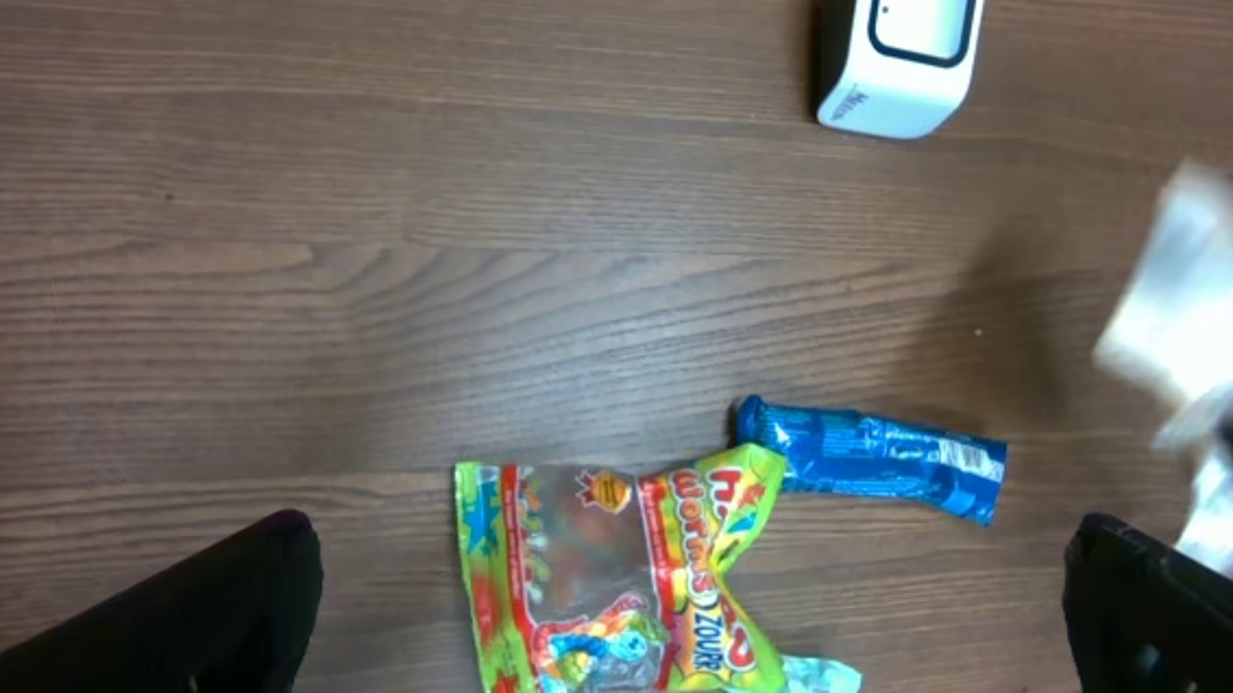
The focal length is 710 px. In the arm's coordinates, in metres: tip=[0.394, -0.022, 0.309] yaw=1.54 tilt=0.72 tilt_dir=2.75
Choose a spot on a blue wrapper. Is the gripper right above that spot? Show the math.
Blue wrapper: at (857, 454)
Where the gripper would land: (512, 475)
Gap right in the image ~ 0.197 m
Gap up in the image ~ 0.013 m
Image right, in the arm's axes = (cos(yaw), sin(yaw)) = (cos(1.54), sin(1.54)) = (0.031, 1.000)
Image up, in the arm's axes = (-sin(yaw), cos(yaw)) = (-1.000, 0.031)
Move = gap right * image right + gap up * image up = 0.197 * (0.031, 1.000) + 0.013 * (-1.000, 0.031) = (-0.007, 0.197) m
Goal = tip + move = (0.394, -0.022) + (-0.007, 0.197) = (0.387, 0.175) m
Length of the move = sqrt((-0.007)**2 + 0.197**2) = 0.197 m
Lined up (within 0.02 m)? 0.197 >= 0.02, so no
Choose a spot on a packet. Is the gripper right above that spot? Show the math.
Packet: at (600, 550)
Where the gripper would land: (512, 475)
Gap right in the image ~ 0.044 m
Gap up in the image ~ -0.037 m
Image right, in the arm's axes = (cos(yaw), sin(yaw)) = (cos(1.54), sin(1.54)) = (0.031, 1.000)
Image up, in the arm's axes = (-sin(yaw), cos(yaw)) = (-1.000, 0.031)
Move = gap right * image right + gap up * image up = 0.044 * (0.031, 1.000) + (-0.037) * (-1.000, 0.031) = (0.038, 0.043) m
Goal = tip + move = (0.394, -0.022) + (0.038, 0.043) = (0.432, 0.021) m
Length of the move = sqrt(0.038**2 + 0.043**2) = 0.057 m
Lined up (within 0.02 m)? 0.057 >= 0.02, so no
